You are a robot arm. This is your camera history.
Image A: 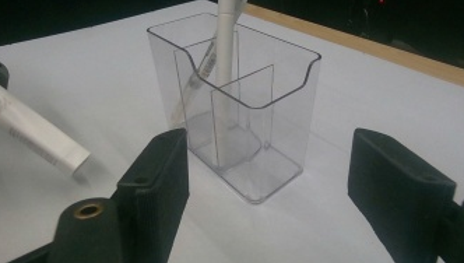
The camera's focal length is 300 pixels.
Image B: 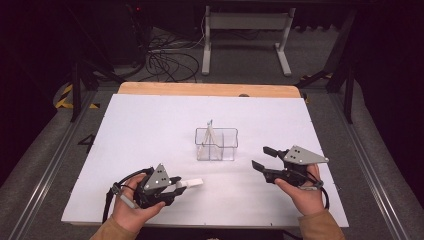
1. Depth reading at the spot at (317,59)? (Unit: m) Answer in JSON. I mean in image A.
{"estimate_m": 0.188}
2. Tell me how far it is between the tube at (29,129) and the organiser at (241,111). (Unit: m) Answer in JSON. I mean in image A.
{"estimate_m": 0.159}
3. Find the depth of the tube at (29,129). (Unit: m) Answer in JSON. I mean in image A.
{"estimate_m": 0.223}
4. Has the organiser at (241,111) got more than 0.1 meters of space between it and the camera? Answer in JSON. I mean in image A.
{"estimate": true}
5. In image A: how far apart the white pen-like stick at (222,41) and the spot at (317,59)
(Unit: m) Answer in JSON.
{"estimate_m": 0.079}
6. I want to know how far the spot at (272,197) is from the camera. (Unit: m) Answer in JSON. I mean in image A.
{"estimate_m": 0.232}
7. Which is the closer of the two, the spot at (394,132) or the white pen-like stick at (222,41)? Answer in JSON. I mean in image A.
{"estimate": "white pen-like stick at (222,41)"}
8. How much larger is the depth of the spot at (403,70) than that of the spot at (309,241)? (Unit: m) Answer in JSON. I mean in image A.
{"estimate_m": 0.187}
